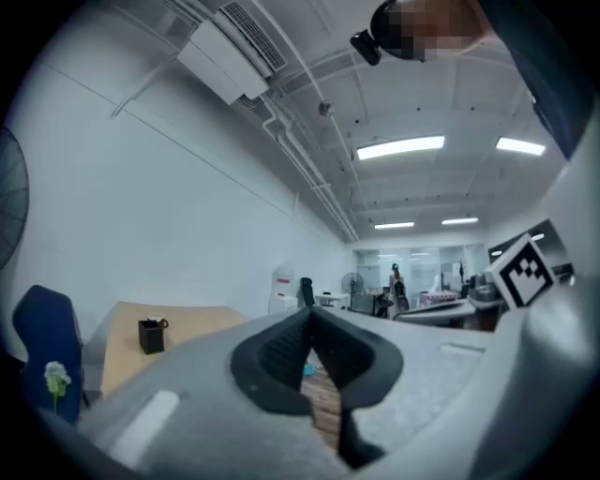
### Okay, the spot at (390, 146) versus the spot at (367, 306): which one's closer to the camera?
the spot at (390, 146)

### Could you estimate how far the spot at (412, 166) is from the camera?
about 2.69 m

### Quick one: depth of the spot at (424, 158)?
about 2.29 m

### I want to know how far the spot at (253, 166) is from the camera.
about 1.75 m

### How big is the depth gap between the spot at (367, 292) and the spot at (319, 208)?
about 0.84 m

